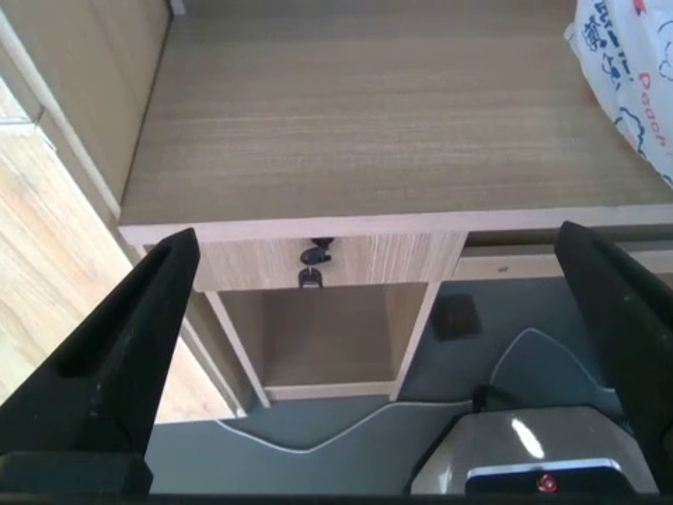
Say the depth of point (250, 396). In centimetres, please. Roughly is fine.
96 cm

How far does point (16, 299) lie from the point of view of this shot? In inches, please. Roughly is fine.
19 in

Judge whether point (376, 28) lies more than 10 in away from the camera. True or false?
true

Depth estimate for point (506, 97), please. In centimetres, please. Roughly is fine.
49 cm

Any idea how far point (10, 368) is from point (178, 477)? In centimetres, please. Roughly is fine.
42 cm

